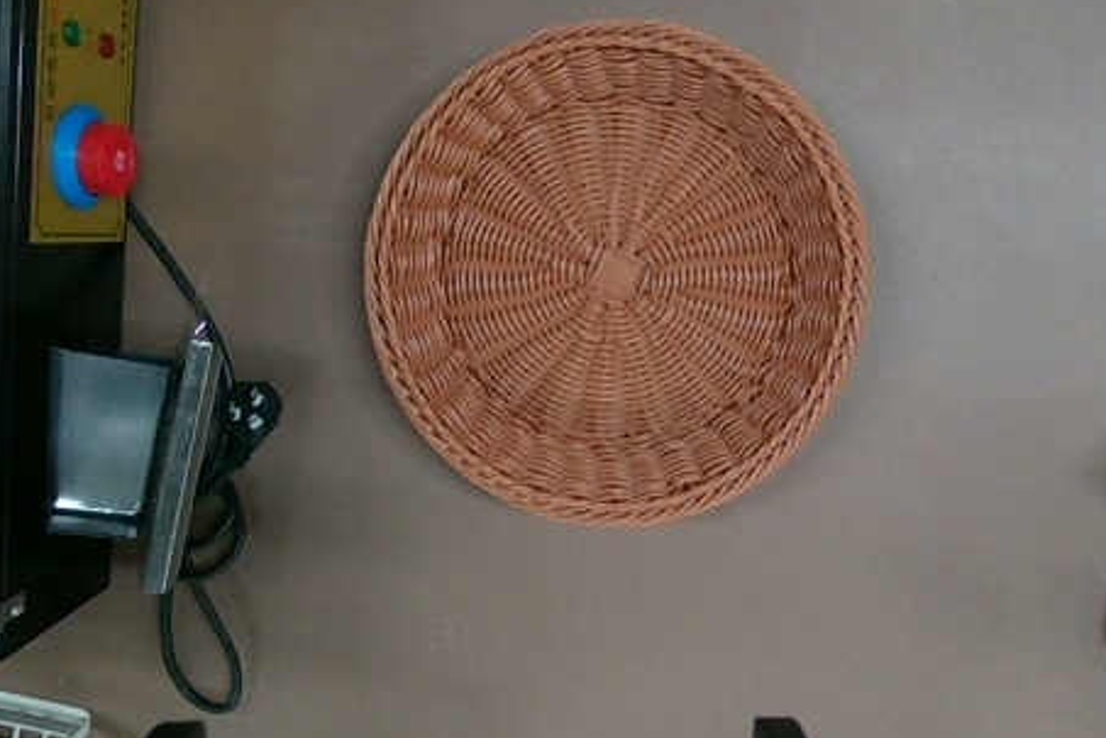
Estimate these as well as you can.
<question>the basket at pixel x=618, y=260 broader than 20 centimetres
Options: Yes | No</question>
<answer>Yes</answer>
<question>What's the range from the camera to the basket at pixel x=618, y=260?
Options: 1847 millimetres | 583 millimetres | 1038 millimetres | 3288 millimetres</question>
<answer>583 millimetres</answer>
